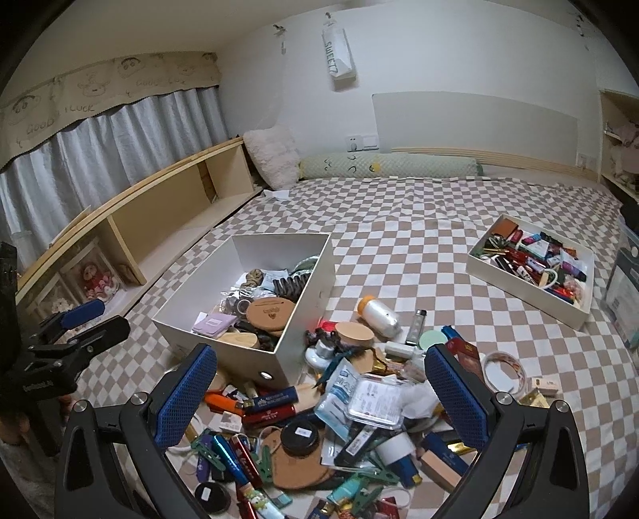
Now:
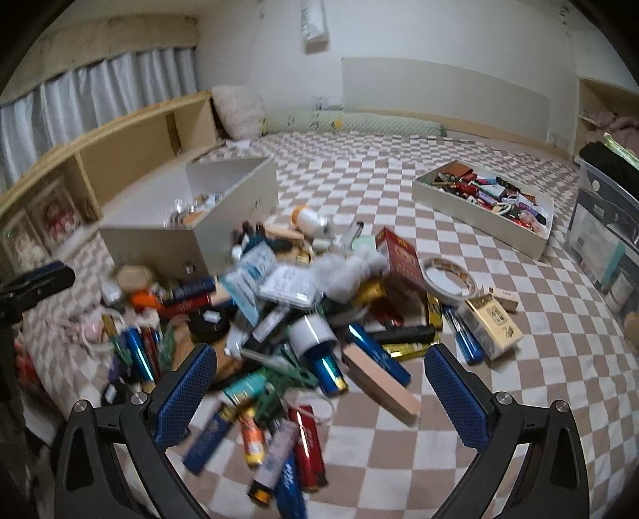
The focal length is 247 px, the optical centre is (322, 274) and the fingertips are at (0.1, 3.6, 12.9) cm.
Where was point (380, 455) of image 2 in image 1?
out of view
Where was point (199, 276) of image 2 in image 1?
[278, 384]
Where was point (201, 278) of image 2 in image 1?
[281, 388]
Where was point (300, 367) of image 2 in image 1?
[385, 470]
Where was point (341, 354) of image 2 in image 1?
[416, 454]
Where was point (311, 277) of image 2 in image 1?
[394, 396]
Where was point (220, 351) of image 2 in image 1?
[316, 462]
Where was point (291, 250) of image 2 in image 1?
[364, 354]
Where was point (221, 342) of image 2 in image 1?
[315, 454]
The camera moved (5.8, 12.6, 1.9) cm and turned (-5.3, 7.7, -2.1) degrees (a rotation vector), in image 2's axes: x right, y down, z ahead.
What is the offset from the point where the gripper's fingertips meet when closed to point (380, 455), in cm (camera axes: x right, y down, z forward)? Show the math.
Same point in image 1: out of view, so can't triangulate
Depth by eye ≈ 16.3 cm
Right of the camera ≈ 4.9 cm
Down from the camera ≈ 15.4 cm
From the fingertips = (right, down, depth) − fingertips = (4.9, 15.4, 16.3) − (0.1, 3.6, 12.9) = (4.8, 11.8, 3.4) cm
Between the fingers? no
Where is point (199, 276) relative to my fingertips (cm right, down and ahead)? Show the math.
Same point in image 1: (278, 384)
Lens distortion: too large to triangulate
Depth by eye ≈ 32.2 cm
Right of the camera ≈ -17.5 cm
Down from the camera ≈ 0.3 cm
From the fingertips = (right, down, depth) − fingertips = (-17.5, 0.3, 32.2) − (0.1, 3.6, 12.9) = (-17.6, -3.3, 19.3) cm
Between the fingers? no
